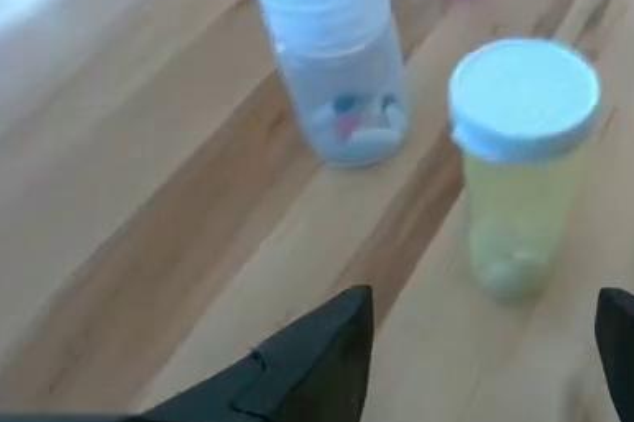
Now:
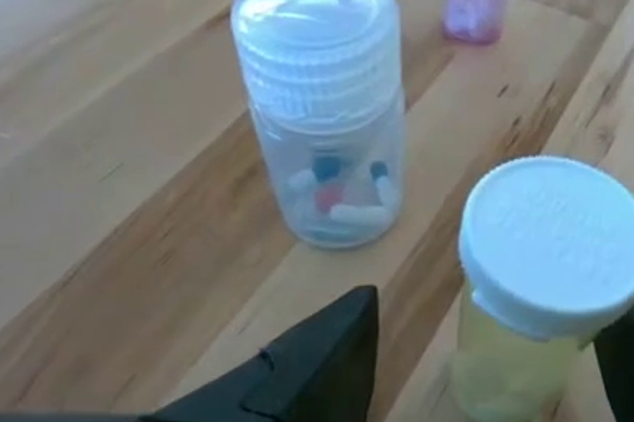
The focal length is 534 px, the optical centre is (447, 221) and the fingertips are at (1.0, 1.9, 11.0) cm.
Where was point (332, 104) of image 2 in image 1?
[339, 27]
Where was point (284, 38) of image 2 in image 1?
out of view
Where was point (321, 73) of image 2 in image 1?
[326, 2]
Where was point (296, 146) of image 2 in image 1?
[314, 71]
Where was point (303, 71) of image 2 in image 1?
[314, 0]
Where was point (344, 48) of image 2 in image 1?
out of view
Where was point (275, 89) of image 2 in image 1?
[292, 20]
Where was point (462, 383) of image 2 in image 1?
[475, 253]
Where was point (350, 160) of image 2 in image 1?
[362, 90]
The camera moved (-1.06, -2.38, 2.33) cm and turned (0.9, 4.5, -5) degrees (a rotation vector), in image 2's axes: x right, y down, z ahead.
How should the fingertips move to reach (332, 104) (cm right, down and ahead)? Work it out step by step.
Same point in image 1: (339, 27)
Lens distortion: small
Without the rotation = (339, 27) rotated by (-0.9, -4.5, 5) degrees = (313, 22)
Shift in y = 22 - 104 = -82 px
Pixels from centre = 22 - 221 = -199 px
Depth = (focal length * move down - pixels from centre * move ahead) / shift = (534 * (-2.38) - (-199) * 2.33) / (-82) = (-1270.92 - (-463.67)) / (-82) = -807.25 / (-82) = 9.8 cm
Right of the camera = (x - centre x) * depth / focal length = (332 - 447) * 9.8 / 534 = -2.1 cm
Down from the camera = (y - centre y) * depth / focal length = (104 - 221) * 9.8 / 534 = -2.1 cm
From the fingertips = (right, down, depth) - fingertips = (-2.1, -2.1, 9.8) - (1.0, 1.9, 11.0) = (-3.1, -4.0, -1.2) cm
Between the fingers? no
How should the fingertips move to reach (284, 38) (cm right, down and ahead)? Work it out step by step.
Same point in image 1: out of view, so can't triangulate
Depth by eye ≈ 9.4 cm
Right of the camera = (x - centre x) * depth / focal length = (284 - 447) * 9.4 / 534 = -2.9 cm
Down from the camera = (y - centre y) * depth / focal length = (38 - 221) * 9.4 / 534 = -3.2 cm
From the fingertips = (right, down, depth) - fingertips = (-2.9, -3.2, 9.4) - (1.0, 1.9, 11.0) = (-3.9, -5.1, -1.6) cm
Between the fingers? no
